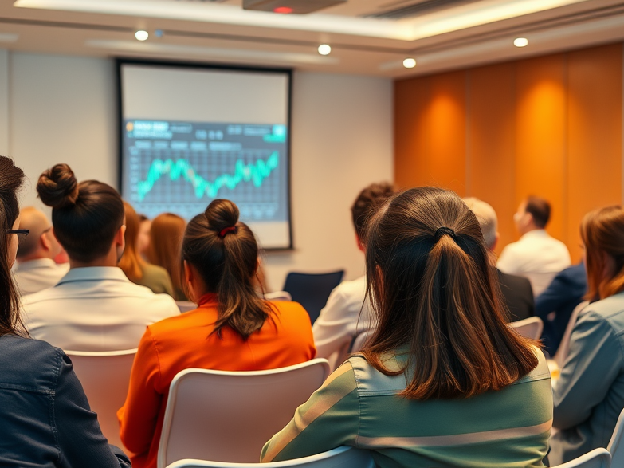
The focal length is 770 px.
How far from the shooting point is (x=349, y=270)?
9.02 m

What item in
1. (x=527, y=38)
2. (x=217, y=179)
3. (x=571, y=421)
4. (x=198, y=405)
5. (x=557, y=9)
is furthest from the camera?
(x=217, y=179)

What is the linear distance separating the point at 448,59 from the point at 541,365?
640 cm

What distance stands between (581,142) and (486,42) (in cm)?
124

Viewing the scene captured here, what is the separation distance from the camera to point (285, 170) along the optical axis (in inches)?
329

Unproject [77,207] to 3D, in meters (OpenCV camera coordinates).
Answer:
(-0.82, -0.09, 2.68)

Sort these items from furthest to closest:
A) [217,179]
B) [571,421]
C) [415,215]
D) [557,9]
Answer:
[217,179] > [557,9] > [571,421] > [415,215]

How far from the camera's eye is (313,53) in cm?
754

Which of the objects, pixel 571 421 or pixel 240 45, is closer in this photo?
pixel 571 421

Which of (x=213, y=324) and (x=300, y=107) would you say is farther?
(x=300, y=107)

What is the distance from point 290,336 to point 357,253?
6.79 metres

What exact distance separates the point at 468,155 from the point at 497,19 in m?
2.28

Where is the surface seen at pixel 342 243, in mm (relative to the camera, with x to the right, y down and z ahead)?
(351, 112, 8889)

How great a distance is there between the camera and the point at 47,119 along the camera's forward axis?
24.0 feet

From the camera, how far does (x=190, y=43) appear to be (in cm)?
692

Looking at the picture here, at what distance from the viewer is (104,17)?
19.3 feet

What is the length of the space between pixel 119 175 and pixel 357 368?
21.4ft

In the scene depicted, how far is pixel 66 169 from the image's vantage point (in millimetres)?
2756

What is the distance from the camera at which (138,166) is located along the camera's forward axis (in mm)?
7607

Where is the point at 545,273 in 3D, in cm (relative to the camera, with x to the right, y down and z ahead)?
(170, 29, 561)

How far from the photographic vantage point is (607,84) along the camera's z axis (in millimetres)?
6735

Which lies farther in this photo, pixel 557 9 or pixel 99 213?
pixel 557 9

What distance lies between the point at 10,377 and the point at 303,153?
24.5 feet
